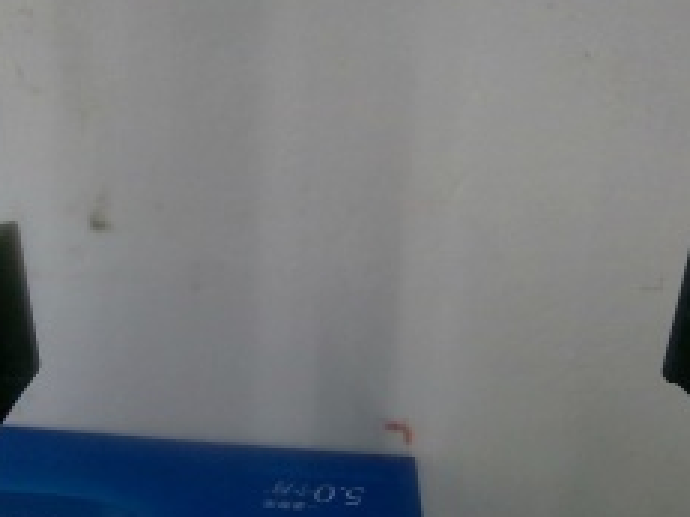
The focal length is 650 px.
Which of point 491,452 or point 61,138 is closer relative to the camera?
point 61,138

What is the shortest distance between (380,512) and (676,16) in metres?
0.18

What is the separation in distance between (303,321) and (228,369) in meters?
0.04

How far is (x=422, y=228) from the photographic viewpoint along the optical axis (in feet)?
0.75

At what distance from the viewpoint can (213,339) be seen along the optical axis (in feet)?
0.80

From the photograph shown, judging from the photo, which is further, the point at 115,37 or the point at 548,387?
the point at 548,387

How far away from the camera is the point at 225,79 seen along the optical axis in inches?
8.58

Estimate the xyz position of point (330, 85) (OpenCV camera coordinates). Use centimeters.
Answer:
(-0.5, -5.9, 21.8)

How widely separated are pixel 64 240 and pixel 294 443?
117mm

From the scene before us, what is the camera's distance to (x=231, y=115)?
0.22m

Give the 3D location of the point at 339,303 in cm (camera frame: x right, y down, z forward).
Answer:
(-0.3, 1.6, 23.7)

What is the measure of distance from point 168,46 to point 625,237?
0.555ft

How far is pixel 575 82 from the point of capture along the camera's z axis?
21.6 centimetres

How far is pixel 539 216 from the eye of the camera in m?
0.23

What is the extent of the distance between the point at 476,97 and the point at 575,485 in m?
0.15

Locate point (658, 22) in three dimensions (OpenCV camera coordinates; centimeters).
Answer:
(9.9, -7.5, 21.1)

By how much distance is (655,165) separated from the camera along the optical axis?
223 millimetres

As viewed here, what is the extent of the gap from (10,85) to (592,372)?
0.763 feet

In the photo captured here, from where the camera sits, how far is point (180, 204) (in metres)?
0.23

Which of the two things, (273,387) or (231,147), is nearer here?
(231,147)

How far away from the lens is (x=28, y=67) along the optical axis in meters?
0.22
